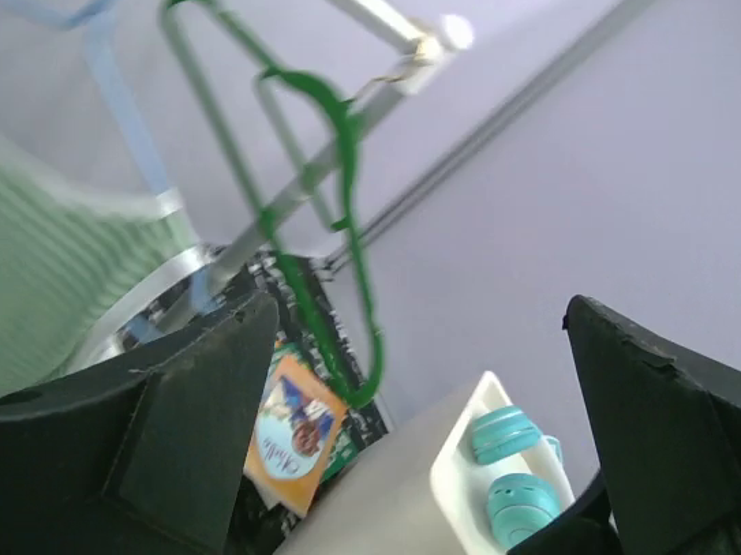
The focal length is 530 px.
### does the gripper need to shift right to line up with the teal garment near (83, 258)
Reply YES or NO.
NO

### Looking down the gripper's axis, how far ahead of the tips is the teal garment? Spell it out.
ninety-three millimetres

